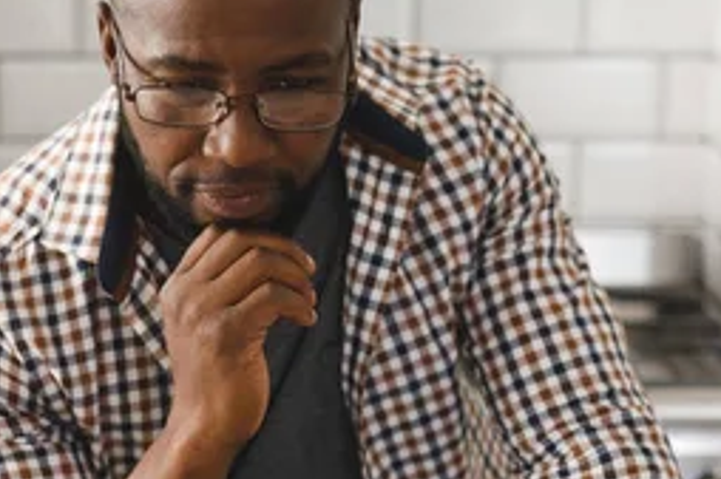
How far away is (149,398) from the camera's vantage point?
1.79m

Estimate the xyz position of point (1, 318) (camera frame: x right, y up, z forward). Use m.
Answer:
(-0.29, -0.06, 1.72)

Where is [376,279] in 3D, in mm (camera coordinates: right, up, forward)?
(13, -33, 1810)

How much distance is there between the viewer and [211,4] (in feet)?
4.77

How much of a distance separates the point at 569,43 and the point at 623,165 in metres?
0.20

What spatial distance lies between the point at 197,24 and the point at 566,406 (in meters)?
0.50

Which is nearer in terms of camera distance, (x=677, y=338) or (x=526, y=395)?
(x=526, y=395)

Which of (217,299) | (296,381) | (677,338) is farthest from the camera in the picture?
(677,338)

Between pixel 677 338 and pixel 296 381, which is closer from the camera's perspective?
pixel 296 381

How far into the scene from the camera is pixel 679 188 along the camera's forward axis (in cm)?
324

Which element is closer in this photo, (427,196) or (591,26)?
(427,196)

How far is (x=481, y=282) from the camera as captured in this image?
185 cm

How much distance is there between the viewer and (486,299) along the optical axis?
1.84m

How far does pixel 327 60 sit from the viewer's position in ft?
4.89

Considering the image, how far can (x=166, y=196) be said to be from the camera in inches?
62.4

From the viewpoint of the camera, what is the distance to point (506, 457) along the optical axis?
6.39 feet

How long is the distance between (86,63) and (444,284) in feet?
4.55

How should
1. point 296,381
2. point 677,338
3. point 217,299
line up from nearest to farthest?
point 217,299, point 296,381, point 677,338

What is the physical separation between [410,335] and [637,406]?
21 cm

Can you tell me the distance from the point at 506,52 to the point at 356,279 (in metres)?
1.41

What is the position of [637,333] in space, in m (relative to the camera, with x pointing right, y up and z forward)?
(0.38, -0.13, 3.00)

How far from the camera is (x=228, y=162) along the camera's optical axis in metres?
1.48

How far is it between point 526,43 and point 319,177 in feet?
4.93
